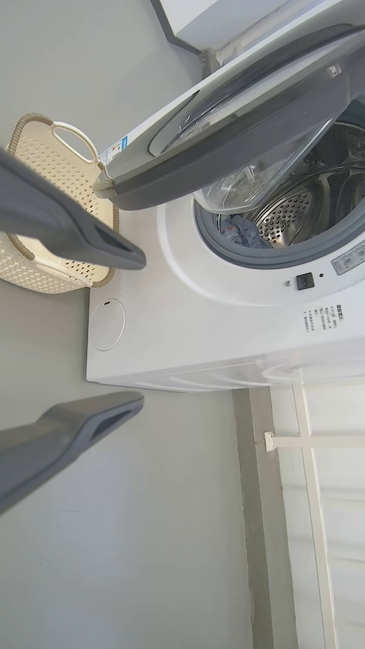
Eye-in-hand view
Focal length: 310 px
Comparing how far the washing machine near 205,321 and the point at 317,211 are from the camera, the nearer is the washing machine near 205,321.
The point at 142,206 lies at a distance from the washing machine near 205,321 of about 217mm.
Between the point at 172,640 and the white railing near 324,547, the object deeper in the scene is the white railing near 324,547.
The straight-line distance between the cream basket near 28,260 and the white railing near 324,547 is 1236mm.
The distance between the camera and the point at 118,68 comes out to 940mm.
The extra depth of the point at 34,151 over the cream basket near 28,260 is 118mm.
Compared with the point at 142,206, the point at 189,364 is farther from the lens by 173mm.
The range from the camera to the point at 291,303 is 406mm.
